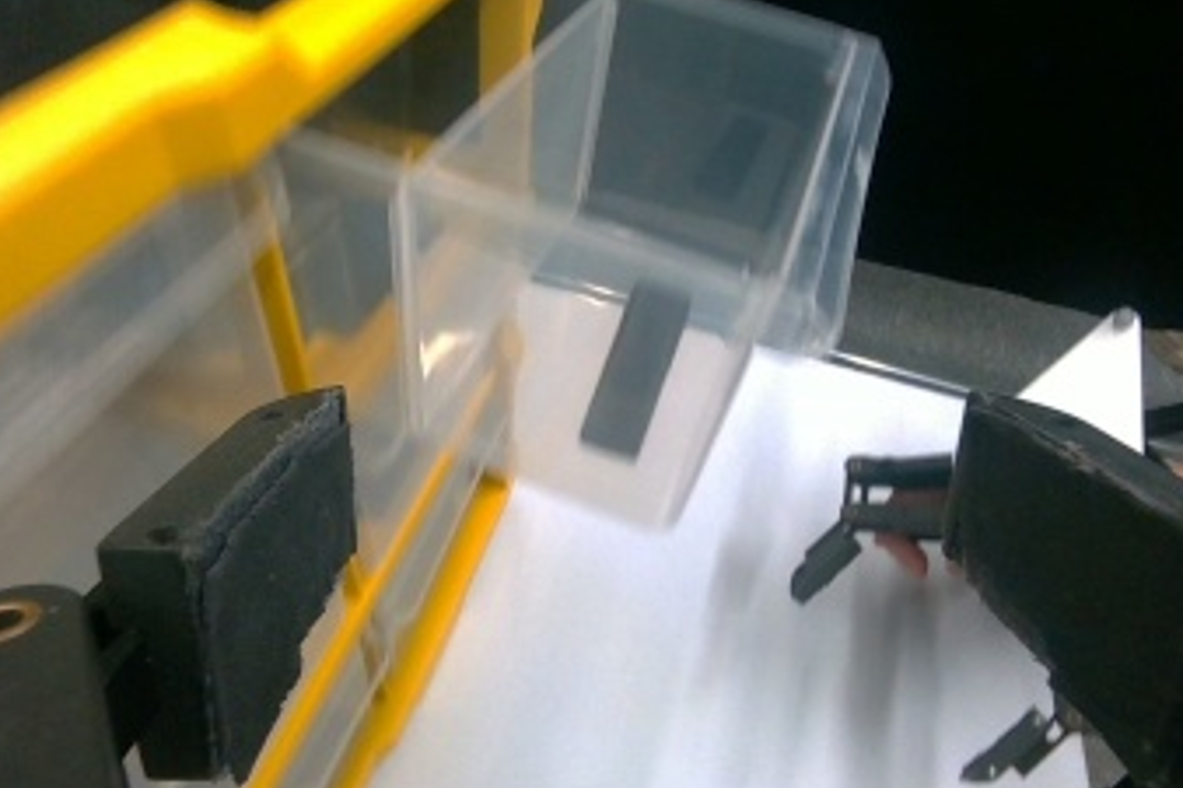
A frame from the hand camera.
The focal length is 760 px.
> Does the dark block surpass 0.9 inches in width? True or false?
false
